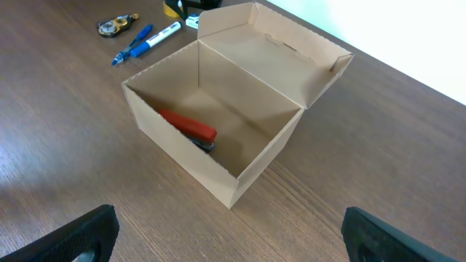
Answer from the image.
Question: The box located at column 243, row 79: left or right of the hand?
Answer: right

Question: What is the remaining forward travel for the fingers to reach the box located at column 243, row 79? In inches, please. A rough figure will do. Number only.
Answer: 11

